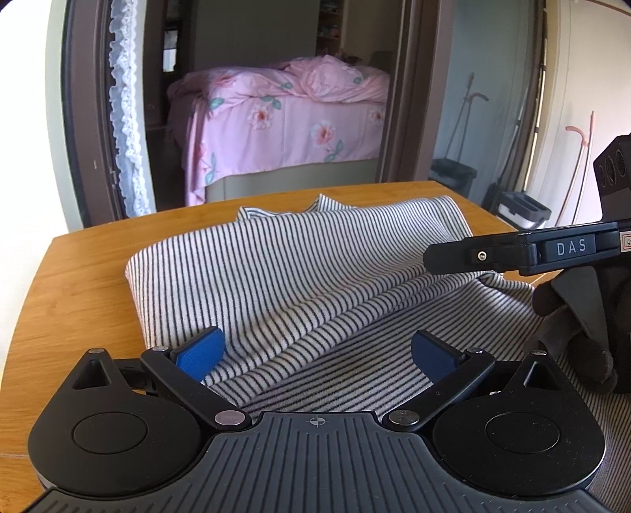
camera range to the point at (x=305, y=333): 6 inches
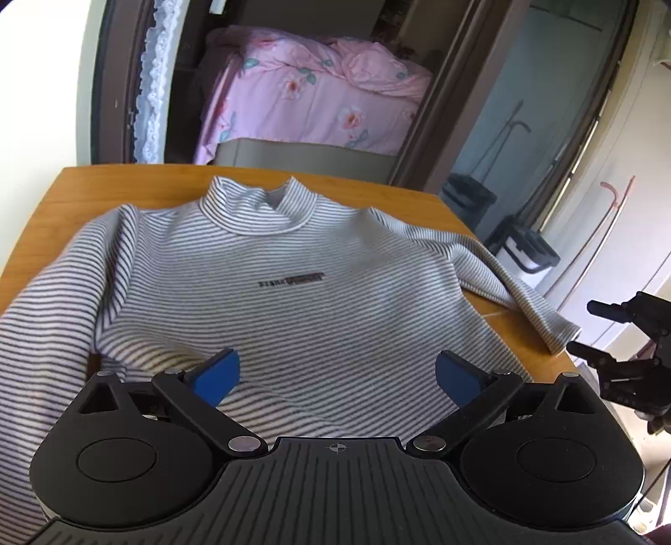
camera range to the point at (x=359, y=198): 16 inches
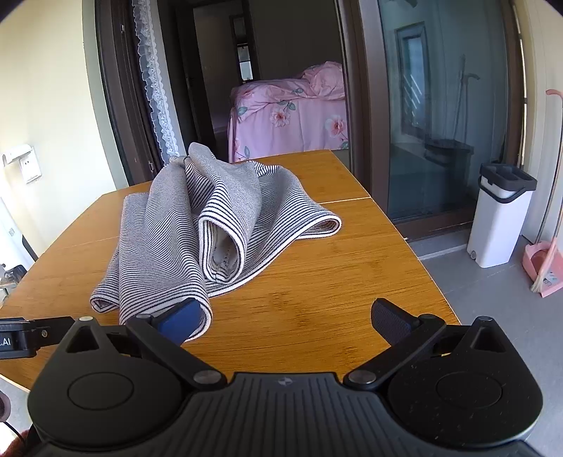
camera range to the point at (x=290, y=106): 46 inches
